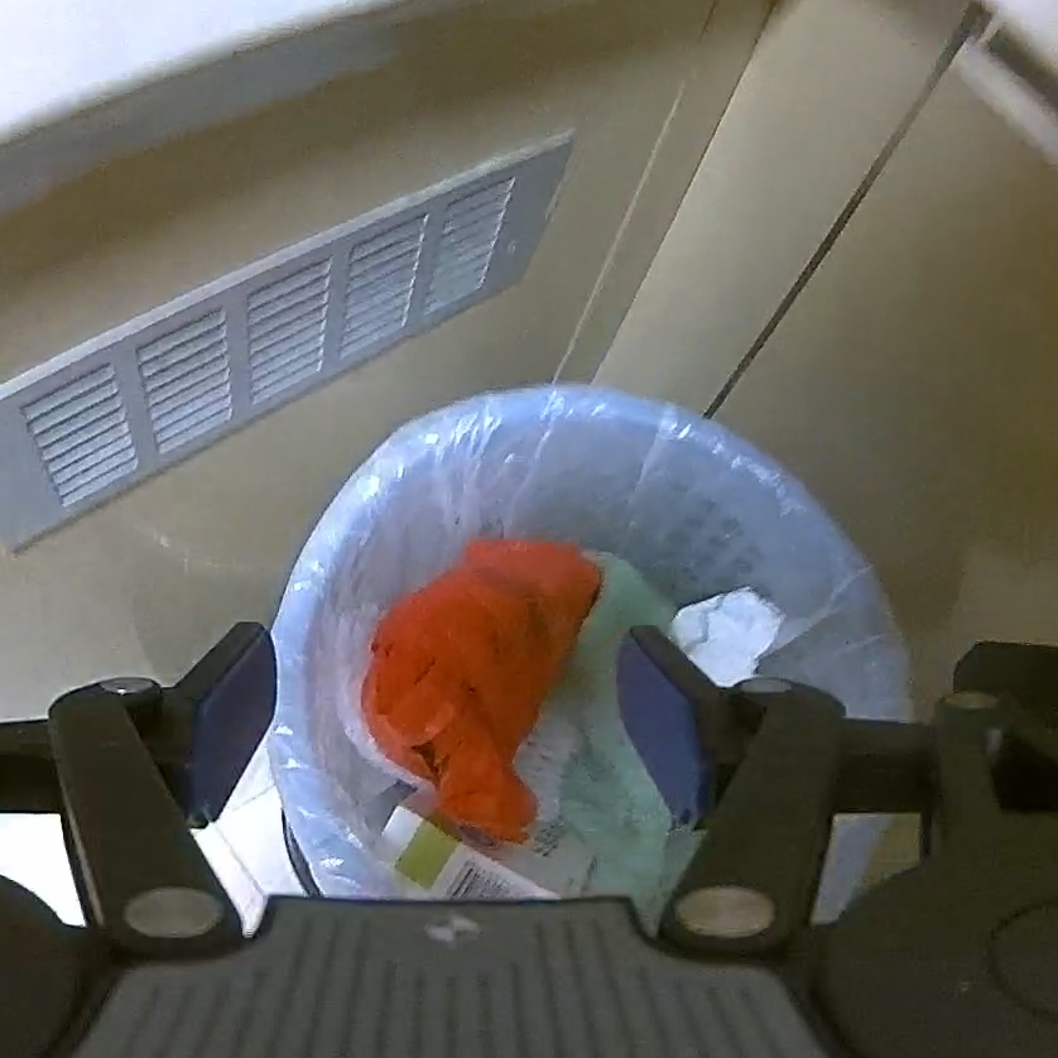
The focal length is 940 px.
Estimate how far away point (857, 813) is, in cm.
8.9
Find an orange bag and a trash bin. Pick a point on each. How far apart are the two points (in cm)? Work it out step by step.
Orange bag: pixel (471, 654), depth ≈ 31.6 cm
Trash bin: pixel (633, 477), depth ≈ 40.6 cm
Gap in the image plane ≈ 9.1 cm
Depth gap = 40.6 - 31.6 = 9.0 cm
Straight-line distance = √(gap in the image plane² + depth gap²) = √(9.1² + 9.0²) = 12.8 cm
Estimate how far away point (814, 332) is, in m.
0.407
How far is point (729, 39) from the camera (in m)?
0.337
